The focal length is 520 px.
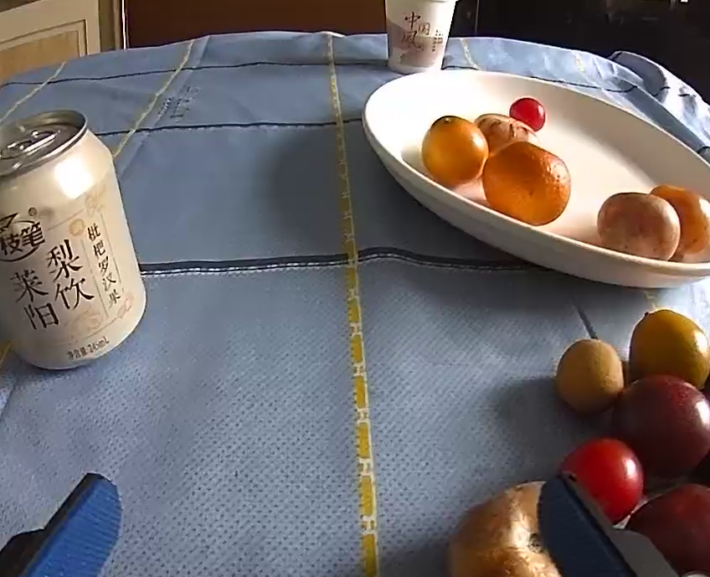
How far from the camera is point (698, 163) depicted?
0.313m

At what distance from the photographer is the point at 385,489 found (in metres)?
0.156

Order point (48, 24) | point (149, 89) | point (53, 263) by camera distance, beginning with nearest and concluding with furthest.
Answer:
point (53, 263) → point (149, 89) → point (48, 24)

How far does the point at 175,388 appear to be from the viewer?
18.3cm

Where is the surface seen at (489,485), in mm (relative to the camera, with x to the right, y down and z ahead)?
(46, 65, 159)

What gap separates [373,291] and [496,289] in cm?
5.8

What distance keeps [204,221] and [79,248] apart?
4.30 inches

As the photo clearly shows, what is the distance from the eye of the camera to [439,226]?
26.6 cm

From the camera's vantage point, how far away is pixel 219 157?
319 mm

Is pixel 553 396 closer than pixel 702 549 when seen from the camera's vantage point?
No

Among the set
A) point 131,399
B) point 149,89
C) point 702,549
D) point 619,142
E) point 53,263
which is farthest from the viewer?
point 149,89

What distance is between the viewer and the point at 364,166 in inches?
12.31

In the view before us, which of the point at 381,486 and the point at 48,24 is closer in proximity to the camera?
the point at 381,486

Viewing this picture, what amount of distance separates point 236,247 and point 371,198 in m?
0.082

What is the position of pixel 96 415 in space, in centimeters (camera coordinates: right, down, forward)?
(-9.6, 4.6, 16.9)

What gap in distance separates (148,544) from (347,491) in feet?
0.216

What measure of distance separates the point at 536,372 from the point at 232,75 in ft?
1.303

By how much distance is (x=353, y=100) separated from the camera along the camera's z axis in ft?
1.338

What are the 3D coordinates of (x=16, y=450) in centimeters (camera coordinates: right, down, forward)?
(-12.5, 5.7, 15.3)

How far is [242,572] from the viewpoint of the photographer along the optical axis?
0.132m

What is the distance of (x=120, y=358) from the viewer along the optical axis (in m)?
0.192

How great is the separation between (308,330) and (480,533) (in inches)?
4.37

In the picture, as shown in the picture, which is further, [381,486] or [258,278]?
[258,278]
